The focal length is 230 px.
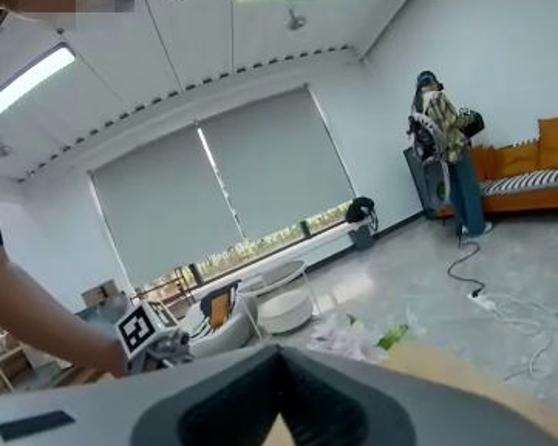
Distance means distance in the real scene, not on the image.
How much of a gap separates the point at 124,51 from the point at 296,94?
2323 millimetres

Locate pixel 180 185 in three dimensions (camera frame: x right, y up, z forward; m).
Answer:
(-1.343, 0.510, 3.049)

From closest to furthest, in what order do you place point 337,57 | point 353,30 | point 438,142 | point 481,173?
point 438,142 → point 481,173 → point 353,30 → point 337,57

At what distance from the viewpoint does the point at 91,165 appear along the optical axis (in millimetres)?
2792

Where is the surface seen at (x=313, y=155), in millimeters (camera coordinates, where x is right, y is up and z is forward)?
(485, 986, 3294)

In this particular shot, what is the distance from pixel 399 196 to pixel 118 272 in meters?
4.216

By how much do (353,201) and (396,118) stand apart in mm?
1496

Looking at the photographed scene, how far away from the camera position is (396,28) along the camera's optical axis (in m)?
2.398

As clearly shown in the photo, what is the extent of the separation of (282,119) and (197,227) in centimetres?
194.0

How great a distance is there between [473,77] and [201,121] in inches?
134.07

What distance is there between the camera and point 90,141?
2.614 m

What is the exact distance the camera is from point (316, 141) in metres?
3.299

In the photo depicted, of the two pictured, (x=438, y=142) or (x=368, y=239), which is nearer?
(x=438, y=142)

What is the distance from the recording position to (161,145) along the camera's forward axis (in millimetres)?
3013

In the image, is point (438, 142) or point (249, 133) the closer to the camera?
point (438, 142)

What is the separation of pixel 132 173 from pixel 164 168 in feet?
1.571

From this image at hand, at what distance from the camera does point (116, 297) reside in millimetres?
2496

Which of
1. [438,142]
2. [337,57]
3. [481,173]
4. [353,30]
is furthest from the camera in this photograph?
[337,57]

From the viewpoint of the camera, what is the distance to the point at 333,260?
10.286ft

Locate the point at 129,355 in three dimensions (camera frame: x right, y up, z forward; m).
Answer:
(-0.219, -0.189, 0.277)

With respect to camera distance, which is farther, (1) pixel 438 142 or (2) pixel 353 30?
(2) pixel 353 30

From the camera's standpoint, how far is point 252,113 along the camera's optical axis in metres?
3.189

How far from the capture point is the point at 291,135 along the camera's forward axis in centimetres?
325.6
